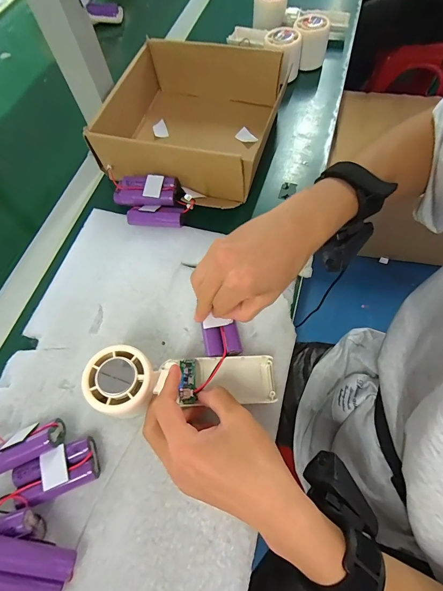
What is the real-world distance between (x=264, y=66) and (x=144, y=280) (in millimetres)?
342

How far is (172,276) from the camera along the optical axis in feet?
1.148

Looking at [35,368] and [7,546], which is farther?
[35,368]

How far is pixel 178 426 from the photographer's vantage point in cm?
22.5

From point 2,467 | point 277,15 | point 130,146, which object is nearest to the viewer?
point 2,467

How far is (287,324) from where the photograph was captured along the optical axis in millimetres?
318

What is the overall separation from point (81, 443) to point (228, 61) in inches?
19.94

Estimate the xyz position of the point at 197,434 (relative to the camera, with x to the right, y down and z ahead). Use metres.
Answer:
(-0.018, 0.102, 0.224)

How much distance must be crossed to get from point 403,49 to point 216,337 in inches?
53.38

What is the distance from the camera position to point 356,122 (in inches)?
40.05

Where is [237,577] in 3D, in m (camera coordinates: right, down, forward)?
(0.013, 0.218, 0.236)

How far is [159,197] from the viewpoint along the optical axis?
14.38 inches

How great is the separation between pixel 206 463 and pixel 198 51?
0.509 m

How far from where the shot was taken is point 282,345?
12.15 inches

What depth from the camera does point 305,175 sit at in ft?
1.346

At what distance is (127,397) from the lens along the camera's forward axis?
0.249 metres

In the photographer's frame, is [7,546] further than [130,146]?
No

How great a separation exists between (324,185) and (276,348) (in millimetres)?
159

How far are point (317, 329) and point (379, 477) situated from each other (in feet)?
2.669

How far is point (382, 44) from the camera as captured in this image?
107.4cm

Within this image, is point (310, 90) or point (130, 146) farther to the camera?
point (310, 90)

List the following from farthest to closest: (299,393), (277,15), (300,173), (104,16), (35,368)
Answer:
(104,16), (277,15), (299,393), (300,173), (35,368)

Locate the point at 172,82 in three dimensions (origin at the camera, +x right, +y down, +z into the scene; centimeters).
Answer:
(-7.5, -32.7, 47.1)
